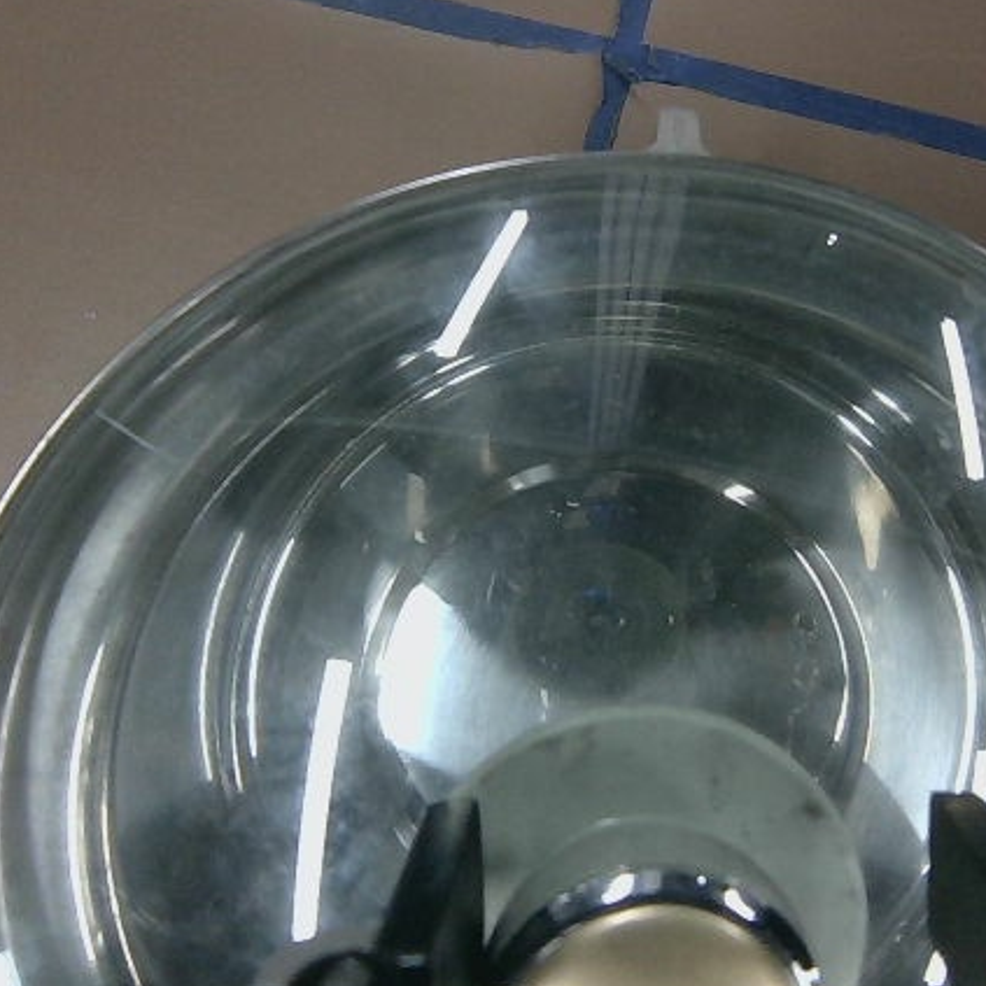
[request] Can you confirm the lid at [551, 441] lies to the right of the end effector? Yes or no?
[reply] no
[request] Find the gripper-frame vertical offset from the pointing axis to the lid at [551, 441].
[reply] Go 5.2 centimeters up.
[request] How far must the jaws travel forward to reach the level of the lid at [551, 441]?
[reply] The lid at [551, 441]: 7.6 centimeters.
